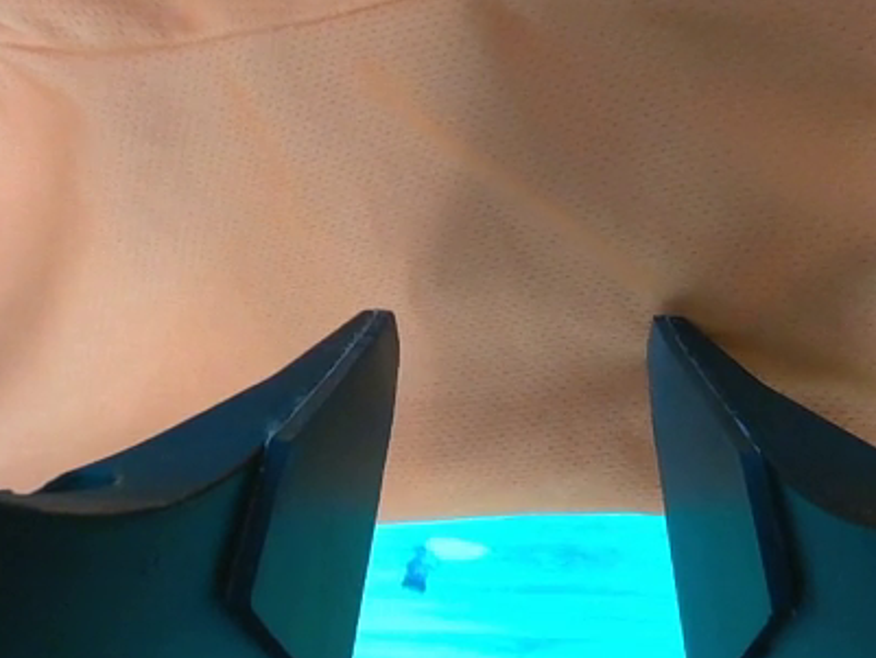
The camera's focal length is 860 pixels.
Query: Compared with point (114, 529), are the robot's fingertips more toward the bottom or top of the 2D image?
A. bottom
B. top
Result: B. top
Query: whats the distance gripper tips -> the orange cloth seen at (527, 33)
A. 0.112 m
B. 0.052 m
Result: B. 0.052 m
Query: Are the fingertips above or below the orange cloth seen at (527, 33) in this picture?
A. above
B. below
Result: B. below
